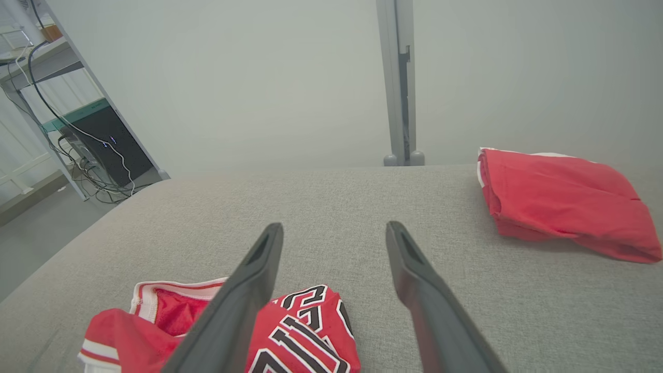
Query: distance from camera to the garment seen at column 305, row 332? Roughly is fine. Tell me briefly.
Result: Close to 0.19 m.
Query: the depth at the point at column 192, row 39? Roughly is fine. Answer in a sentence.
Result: The camera is 0.67 m from the point at column 192, row 39.
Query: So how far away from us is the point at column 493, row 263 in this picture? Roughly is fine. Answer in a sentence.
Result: Its depth is about 0.25 m.
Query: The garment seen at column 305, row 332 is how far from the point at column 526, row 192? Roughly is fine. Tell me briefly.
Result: 0.25 m
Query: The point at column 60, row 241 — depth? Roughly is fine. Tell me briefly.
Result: Approximately 1.19 m.
